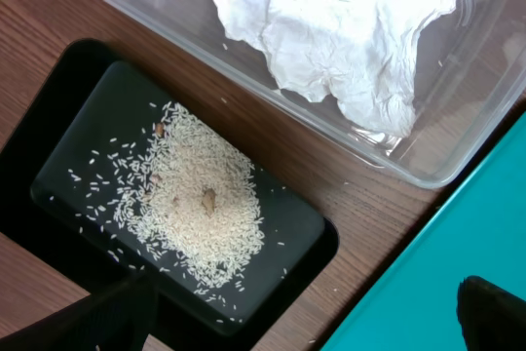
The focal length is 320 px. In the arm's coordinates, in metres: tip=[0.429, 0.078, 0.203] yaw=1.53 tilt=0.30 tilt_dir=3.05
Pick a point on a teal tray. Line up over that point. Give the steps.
Teal tray: pixel (523, 229)
Going straight down, the gripper lands at: (305, 179)
Gap right in the picture ~ 0.215 m
Gap up in the picture ~ -0.047 m
Picture right, in the arm's axes = (cos(yaw), sin(yaw)) = (cos(1.53), sin(1.53)) = (0.041, 0.999)
Picture up, in the arm's axes = (-sin(yaw), cos(yaw)) = (-0.999, 0.041)
Move = gap right * picture right + gap up * picture up = 0.215 * (0.041, 0.999) + (-0.047) * (-0.999, 0.041) = (0.056, 0.213) m
New position = tip + move = (0.429, 0.078) + (0.056, 0.213) = (0.485, 0.291) m
Length of the move = sqrt(0.056**2 + 0.213**2) = 0.220 m
Lined up before moving (within 0.02 m)? 0.220 >= 0.02, so no
